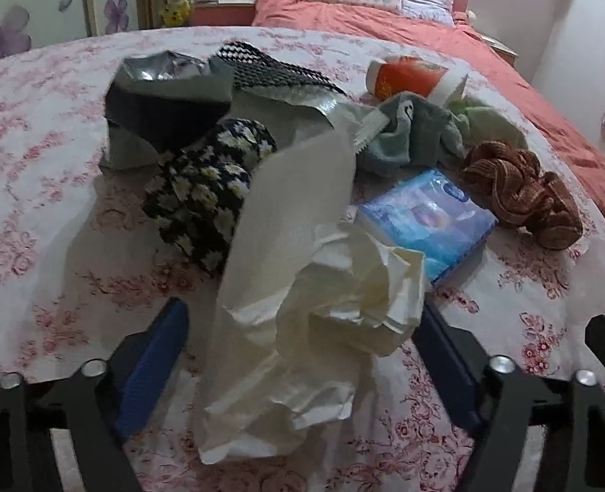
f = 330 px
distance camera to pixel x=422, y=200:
0.164 m.
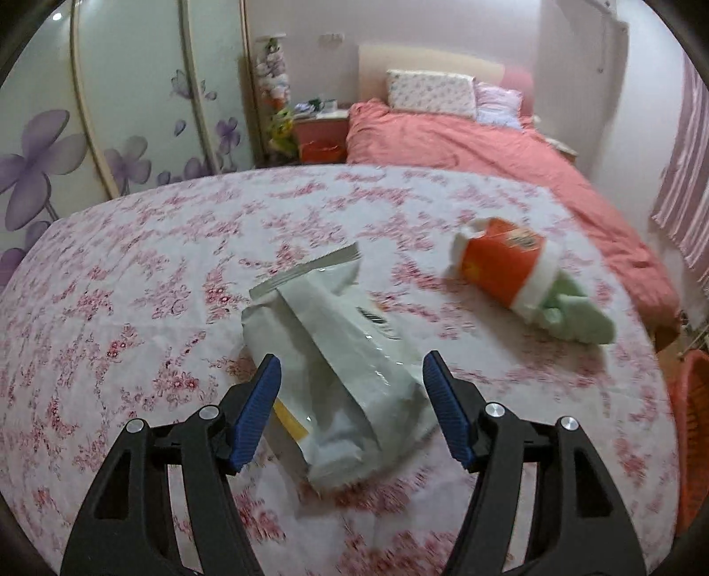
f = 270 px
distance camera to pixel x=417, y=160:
1.000 m.
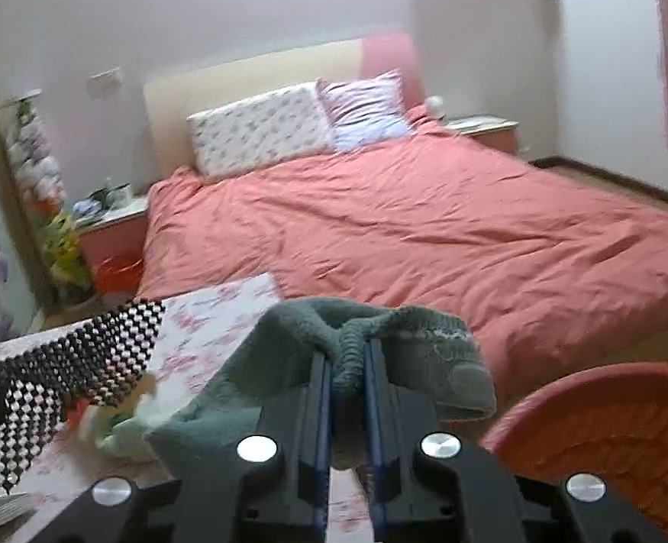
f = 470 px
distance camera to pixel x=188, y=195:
1.996 m.
